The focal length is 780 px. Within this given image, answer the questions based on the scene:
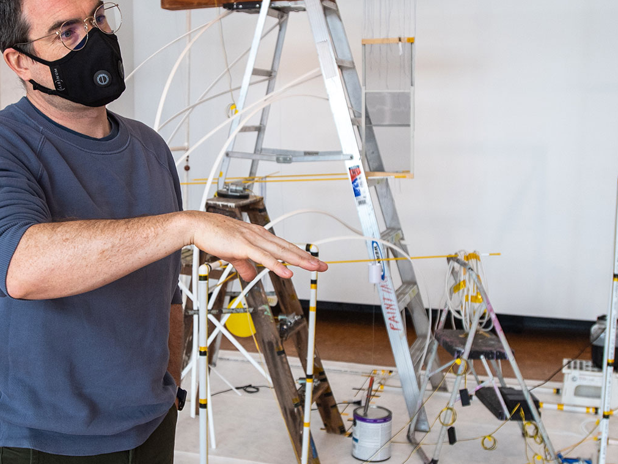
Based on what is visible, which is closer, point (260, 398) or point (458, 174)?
point (260, 398)

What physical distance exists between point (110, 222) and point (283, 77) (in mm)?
4601

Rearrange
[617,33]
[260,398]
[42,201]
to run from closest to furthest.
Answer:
[42,201] → [260,398] → [617,33]

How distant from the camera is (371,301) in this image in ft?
18.7

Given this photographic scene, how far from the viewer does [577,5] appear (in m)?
4.99

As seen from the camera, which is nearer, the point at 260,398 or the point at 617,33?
the point at 260,398

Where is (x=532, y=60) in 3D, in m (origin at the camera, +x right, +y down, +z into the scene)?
(1.44, -1.11, 5.11)

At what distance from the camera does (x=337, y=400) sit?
161 inches

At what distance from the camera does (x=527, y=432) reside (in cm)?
359

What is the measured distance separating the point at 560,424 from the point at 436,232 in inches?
76.1

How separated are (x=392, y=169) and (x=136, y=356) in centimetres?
251

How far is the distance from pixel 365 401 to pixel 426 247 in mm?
1994

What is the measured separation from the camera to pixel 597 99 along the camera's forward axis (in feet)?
16.5

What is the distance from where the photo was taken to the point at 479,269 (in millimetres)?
4930

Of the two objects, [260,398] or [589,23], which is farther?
[589,23]

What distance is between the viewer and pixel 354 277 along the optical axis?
5.72 metres

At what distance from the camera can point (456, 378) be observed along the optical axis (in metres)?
3.28

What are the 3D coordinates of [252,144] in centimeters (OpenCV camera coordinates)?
(-42, -64, 574)

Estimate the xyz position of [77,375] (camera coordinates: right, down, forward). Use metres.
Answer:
(-0.38, 0.23, 1.25)

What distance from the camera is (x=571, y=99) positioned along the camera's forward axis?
200 inches

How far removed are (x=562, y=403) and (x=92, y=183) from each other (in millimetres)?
3335

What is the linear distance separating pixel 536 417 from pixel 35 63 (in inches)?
99.8

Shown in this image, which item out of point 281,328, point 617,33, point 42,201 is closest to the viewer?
point 42,201
